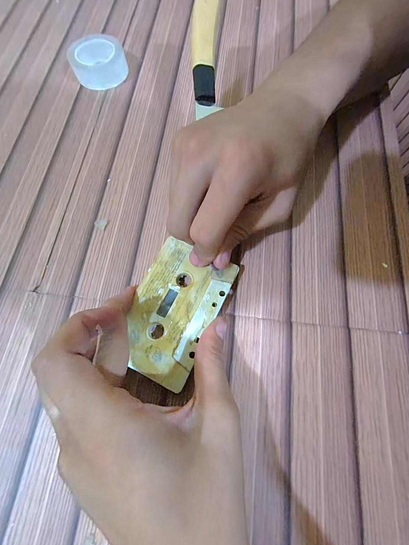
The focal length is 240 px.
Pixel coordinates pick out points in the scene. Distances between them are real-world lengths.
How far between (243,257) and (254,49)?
255mm

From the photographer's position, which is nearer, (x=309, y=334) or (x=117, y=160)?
(x=309, y=334)

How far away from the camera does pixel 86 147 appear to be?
0.236 metres

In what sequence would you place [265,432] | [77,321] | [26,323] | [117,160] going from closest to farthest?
[77,321]
[265,432]
[26,323]
[117,160]

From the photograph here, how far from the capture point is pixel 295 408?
163 mm

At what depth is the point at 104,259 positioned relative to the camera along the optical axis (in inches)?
7.89

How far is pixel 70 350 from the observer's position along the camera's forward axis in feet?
0.367

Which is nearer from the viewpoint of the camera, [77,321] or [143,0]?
[77,321]

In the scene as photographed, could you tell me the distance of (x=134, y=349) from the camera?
0.557ft

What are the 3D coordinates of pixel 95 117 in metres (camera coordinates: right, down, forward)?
(-0.114, -0.162, 0.248)

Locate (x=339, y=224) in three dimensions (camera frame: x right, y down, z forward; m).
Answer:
(0.116, -0.041, 0.203)

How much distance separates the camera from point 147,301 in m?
0.180

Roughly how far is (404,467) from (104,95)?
1.332ft

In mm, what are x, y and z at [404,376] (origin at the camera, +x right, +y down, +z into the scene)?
(139, 73, 165)

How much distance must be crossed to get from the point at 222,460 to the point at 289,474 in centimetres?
6.8

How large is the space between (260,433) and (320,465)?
40mm

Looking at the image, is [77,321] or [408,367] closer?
[77,321]

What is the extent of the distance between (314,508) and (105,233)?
24.2 cm

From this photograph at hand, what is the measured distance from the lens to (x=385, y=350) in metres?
0.171

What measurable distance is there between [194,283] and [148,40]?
0.305 m

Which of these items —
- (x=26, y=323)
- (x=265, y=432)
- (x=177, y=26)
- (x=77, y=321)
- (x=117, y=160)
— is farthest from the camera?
(x=177, y=26)

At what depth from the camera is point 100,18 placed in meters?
0.299

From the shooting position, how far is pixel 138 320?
0.175m
